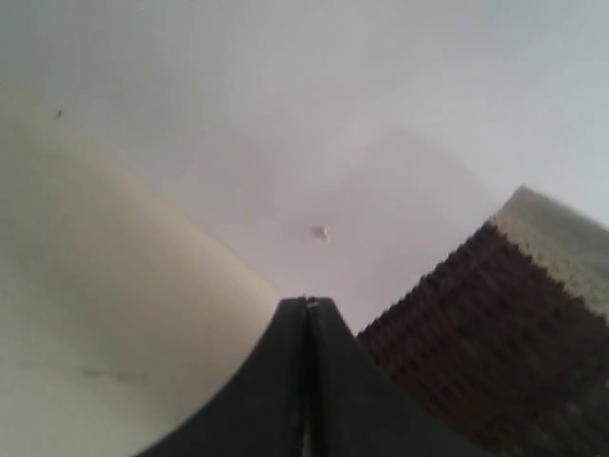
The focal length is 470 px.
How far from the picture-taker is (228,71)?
2.016 feet

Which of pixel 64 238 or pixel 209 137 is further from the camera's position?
pixel 209 137

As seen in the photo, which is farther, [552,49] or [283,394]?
[552,49]

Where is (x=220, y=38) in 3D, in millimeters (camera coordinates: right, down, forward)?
(-105, -215, 600)

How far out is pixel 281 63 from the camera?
2.004ft

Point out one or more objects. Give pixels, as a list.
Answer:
- basket (476, 333)

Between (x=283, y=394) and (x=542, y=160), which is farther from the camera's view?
(x=542, y=160)

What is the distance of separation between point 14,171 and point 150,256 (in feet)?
0.521

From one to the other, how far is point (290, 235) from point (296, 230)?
12 mm

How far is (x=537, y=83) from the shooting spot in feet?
2.030

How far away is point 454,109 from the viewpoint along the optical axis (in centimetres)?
63.0

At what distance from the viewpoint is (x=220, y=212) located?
2.243 ft

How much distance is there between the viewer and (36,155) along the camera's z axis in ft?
1.707

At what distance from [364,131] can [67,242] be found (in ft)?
1.275

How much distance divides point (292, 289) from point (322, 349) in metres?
0.647

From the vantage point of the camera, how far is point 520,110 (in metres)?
0.631

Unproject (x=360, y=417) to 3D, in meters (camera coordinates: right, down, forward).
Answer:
(0.008, 0.030, 0.067)

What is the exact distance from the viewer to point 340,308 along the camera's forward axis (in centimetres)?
74.0
